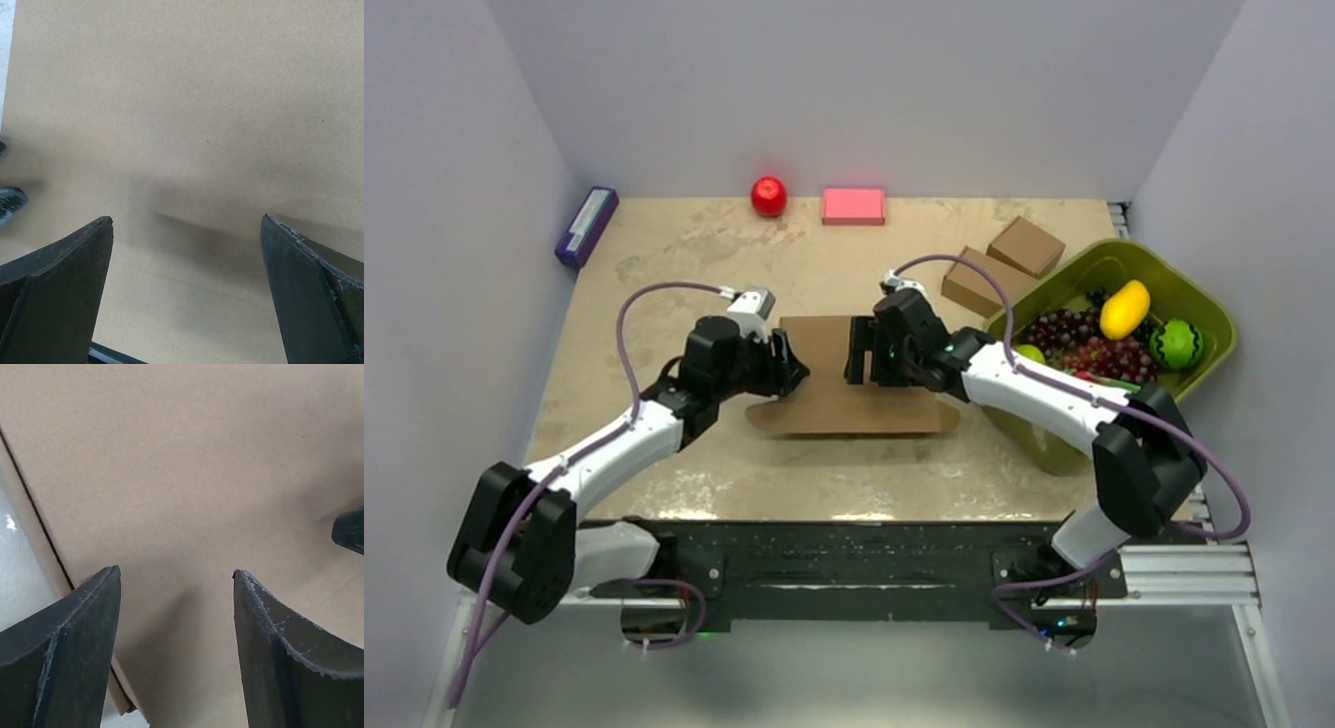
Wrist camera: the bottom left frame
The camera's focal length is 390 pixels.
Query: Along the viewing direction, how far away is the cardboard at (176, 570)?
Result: 16.8 centimetres.
